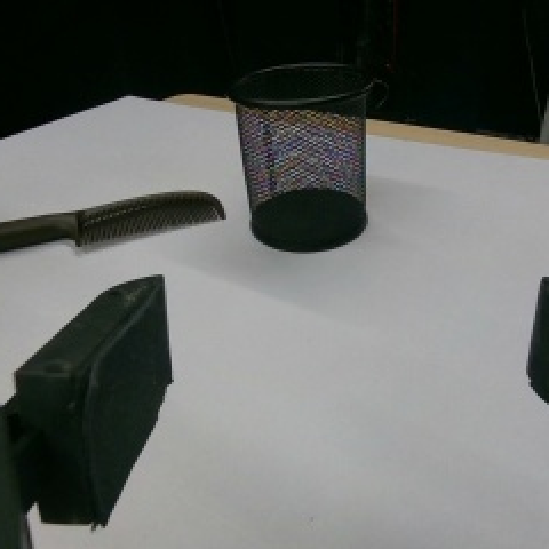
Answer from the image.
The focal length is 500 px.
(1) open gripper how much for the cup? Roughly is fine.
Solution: 8 centimeters.
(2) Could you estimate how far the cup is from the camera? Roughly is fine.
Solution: 27 centimeters.
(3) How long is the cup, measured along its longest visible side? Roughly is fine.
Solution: 13 centimeters.
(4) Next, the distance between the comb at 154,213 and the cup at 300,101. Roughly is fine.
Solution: 16 centimeters.
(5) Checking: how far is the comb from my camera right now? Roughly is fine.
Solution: 37 centimeters.
